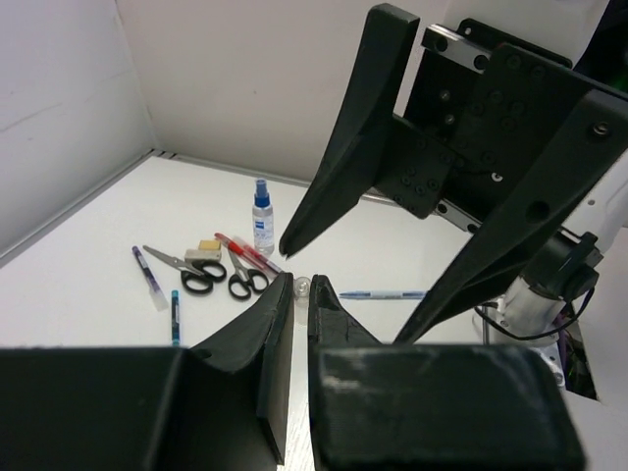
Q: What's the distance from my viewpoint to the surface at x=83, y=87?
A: Roughly 70.6 cm.
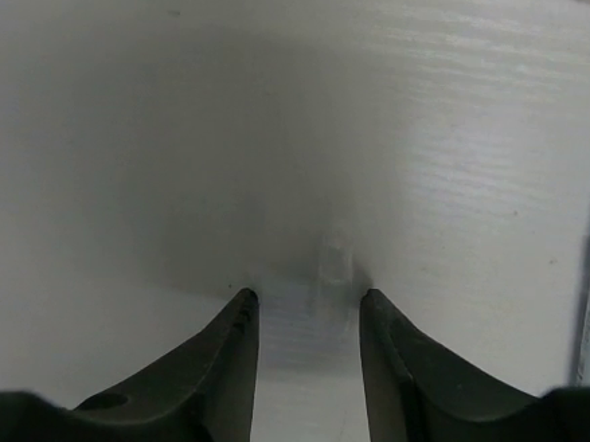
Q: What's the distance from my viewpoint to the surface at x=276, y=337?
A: Roughly 15.8 cm.
